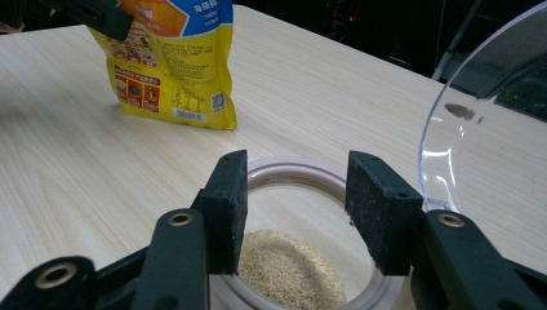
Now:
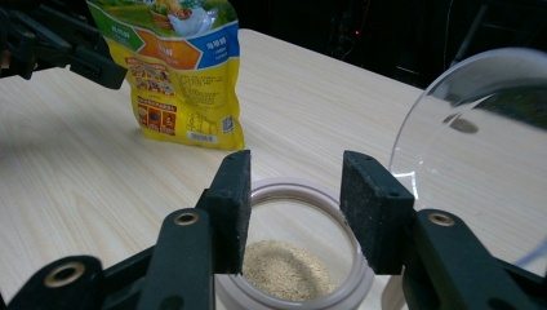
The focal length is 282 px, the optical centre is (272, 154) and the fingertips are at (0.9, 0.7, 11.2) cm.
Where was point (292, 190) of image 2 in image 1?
[293, 171]
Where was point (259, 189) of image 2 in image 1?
[257, 170]
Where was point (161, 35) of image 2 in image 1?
out of view
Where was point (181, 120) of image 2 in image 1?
[165, 95]
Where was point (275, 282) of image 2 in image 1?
[275, 280]
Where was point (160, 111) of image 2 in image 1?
[141, 84]
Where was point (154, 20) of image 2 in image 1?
out of view
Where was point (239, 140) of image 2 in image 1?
[231, 119]
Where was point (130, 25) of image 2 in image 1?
out of view
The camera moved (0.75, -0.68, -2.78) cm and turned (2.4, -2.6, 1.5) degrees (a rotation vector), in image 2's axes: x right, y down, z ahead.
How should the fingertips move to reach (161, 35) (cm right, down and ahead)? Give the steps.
In image 1: out of view, so can't triangulate
Depth by eye ≈ 24.1 cm
Right of the camera ≈ -9.6 cm
Down from the camera ≈ -10.3 cm
Offset = (right, down, depth) − fingertips = (-9.6, -10.3, 24.1) − (0.9, 0.7, 11.2) = (-10.5, -11.0, 12.9) cm
Is that point where the fingertips would close? no
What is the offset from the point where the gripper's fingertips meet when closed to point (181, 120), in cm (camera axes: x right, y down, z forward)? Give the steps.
In image 1: (165, 95)
Lens distortion: small
Corrected for the turn = (165, 95) rotated by (-2.4, 2.6, -1.5) degrees = (179, 111)
Disparity in y = 111 − 120 = -9 px, too small to triangulate
Depth by eye ≈ 30.7 cm
Right of the camera = (x − centre x) × depth / focal length = (181 − 272) × 30.7 / 282 = -9.9 cm
Down from the camera = (y − centre y) × depth / focal length = (120 − 154) × 30.7 / 282 = -3.7 cm
Offset = (right, down, depth) − fingertips = (-9.9, -3.7, 30.7) − (0.9, 0.7, 11.2) = (-10.8, -4.4, 19.5) cm
Is that point where the fingertips would close? no
